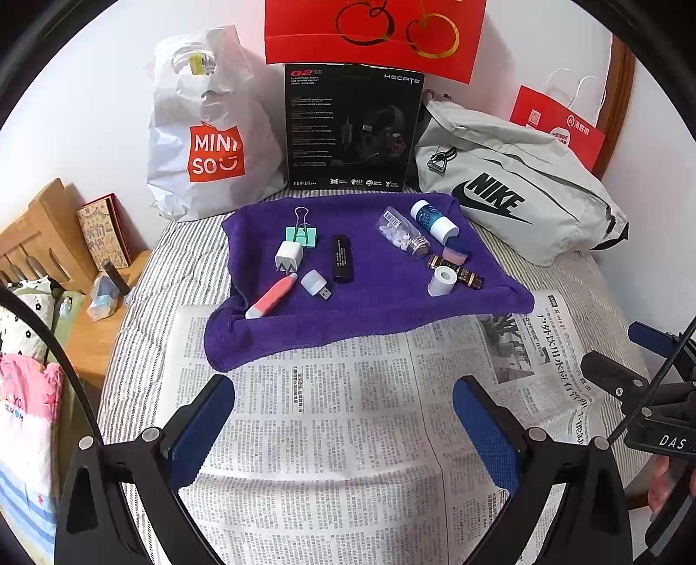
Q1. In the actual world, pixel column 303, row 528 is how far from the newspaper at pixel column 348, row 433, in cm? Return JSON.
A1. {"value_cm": 9.6}

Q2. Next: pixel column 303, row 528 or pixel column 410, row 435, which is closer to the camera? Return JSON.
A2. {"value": "pixel column 303, row 528"}

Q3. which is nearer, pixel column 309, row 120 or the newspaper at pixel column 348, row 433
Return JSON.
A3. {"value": "newspaper at pixel column 348, row 433"}

